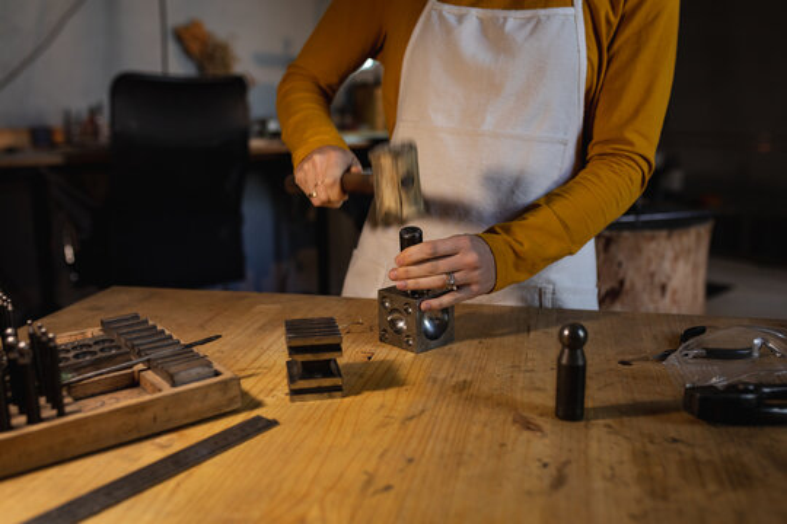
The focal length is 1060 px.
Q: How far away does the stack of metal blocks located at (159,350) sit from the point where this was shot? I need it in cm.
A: 128.7 cm
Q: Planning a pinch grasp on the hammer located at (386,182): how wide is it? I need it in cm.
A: 10.7 cm
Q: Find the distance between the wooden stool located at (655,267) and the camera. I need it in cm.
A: 251.7 cm
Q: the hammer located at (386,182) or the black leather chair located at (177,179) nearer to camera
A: The hammer
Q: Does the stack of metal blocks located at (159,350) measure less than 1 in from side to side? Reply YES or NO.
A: NO
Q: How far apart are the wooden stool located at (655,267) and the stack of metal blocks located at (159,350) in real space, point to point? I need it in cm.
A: 152.8 cm
